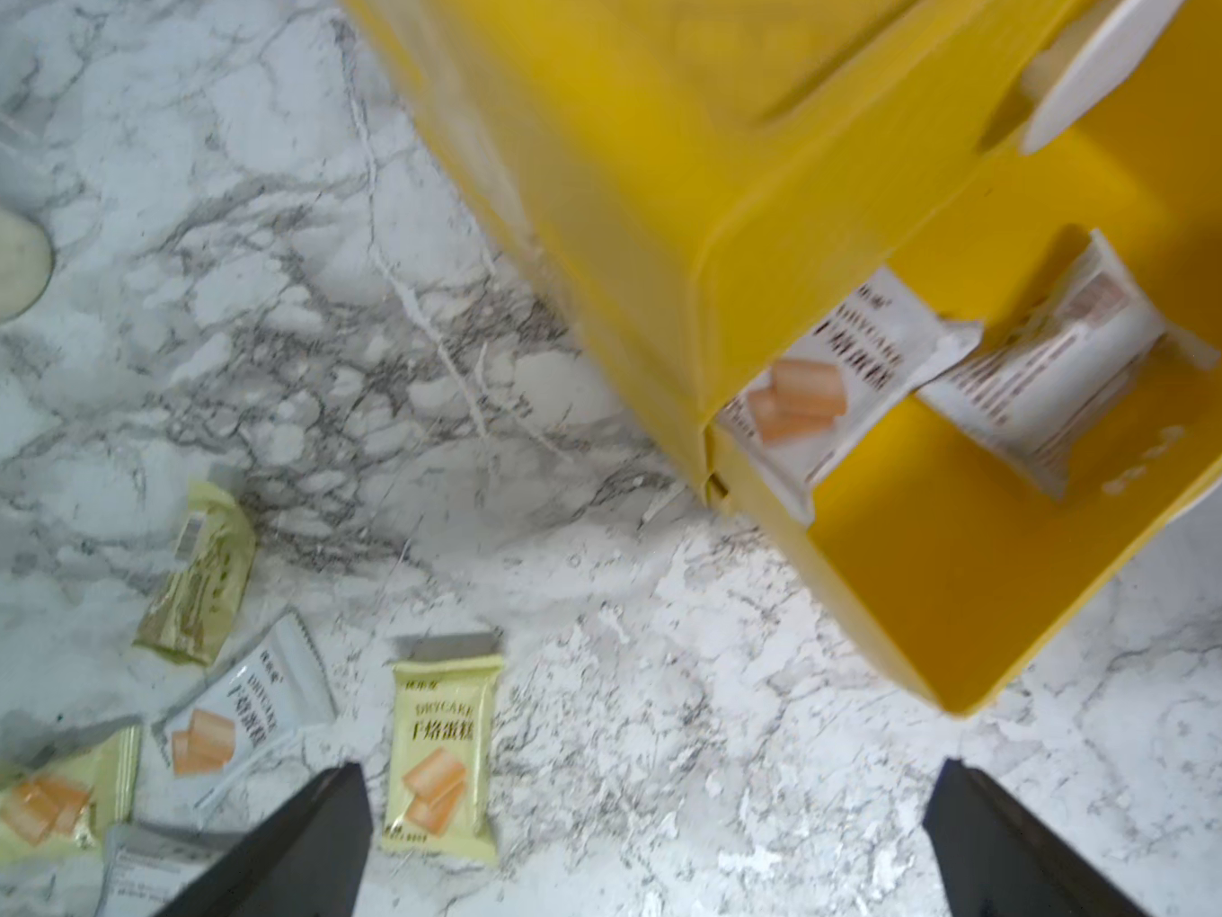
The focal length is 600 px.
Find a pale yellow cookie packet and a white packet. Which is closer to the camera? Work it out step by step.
Pale yellow cookie packet: pixel (442, 720), depth ≈ 27.0 cm
White packet: pixel (880, 342), depth ≈ 17.3 cm
Depths: 17.3 < 27.0
Closer: white packet
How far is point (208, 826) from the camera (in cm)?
28.7
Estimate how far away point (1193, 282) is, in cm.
20.6
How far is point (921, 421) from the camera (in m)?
0.207
